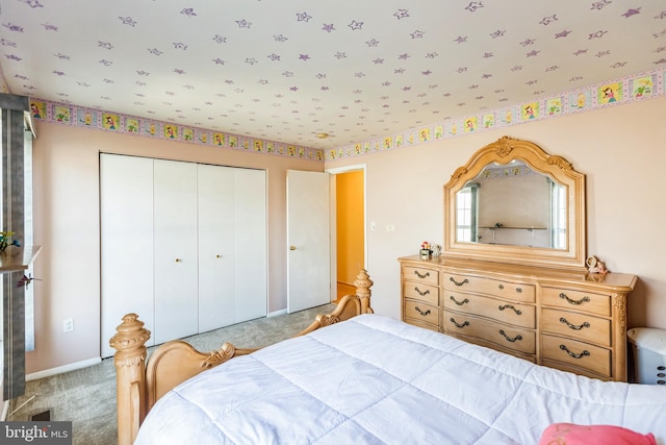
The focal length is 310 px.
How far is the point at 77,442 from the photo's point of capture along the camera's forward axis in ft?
6.21

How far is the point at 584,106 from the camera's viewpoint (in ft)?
8.04

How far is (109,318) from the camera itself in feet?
9.86

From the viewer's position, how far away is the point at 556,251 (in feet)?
8.55

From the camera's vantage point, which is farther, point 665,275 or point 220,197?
point 220,197

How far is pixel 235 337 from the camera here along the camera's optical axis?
3484mm

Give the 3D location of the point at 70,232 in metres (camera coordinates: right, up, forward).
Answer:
(-2.37, -0.09, 2.80)

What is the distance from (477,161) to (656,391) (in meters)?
2.33

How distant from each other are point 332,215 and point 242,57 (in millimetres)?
3017

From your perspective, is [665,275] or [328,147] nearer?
[665,275]

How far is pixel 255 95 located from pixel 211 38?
32.3 inches

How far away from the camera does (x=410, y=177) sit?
3.63m

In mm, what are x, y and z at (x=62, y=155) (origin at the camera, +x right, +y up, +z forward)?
(-2405, 593, 2766)

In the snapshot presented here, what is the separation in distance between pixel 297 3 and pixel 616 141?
2.49 metres

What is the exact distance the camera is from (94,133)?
2920 mm

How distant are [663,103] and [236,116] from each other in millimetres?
3376

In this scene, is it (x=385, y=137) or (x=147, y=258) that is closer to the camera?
(x=147, y=258)

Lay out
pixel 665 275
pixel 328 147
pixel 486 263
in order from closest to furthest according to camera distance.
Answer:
pixel 665 275, pixel 486 263, pixel 328 147

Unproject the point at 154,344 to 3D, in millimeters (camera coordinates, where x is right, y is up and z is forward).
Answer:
(-1886, -1286, 3281)

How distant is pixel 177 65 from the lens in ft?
6.64

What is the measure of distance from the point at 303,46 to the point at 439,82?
3.56 feet

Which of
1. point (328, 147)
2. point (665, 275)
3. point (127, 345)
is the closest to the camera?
point (127, 345)

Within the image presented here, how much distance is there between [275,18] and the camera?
156cm
